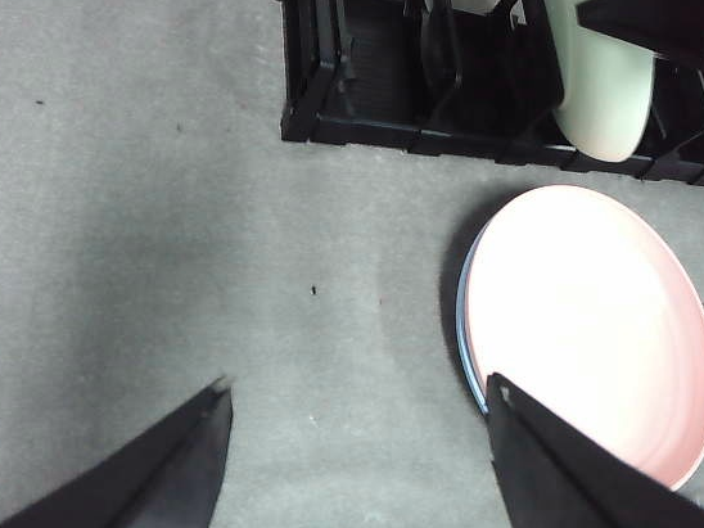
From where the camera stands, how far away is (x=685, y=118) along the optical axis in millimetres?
430

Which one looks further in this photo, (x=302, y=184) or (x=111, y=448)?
(x=302, y=184)

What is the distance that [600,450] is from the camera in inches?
3.52

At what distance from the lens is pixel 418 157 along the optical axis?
398 mm

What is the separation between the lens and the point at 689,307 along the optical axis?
1.344 ft

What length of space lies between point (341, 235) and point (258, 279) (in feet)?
0.196

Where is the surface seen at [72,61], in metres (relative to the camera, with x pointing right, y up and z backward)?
(-0.158, 0.115, -0.332)

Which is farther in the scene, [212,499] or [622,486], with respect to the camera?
[212,499]

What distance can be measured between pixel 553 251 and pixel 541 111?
0.321 feet

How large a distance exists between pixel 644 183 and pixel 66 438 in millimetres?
443

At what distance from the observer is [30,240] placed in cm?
29.6

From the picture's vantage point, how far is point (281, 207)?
0.350 m

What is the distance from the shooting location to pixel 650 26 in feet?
0.904

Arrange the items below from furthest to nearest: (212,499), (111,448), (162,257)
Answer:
(162,257) → (111,448) → (212,499)

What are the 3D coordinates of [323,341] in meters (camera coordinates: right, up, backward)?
(-0.017, -0.044, -0.335)

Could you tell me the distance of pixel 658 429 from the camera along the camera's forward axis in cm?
37.9

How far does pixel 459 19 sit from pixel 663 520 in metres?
0.420

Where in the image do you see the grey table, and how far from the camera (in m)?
(134,240), 0.314 m
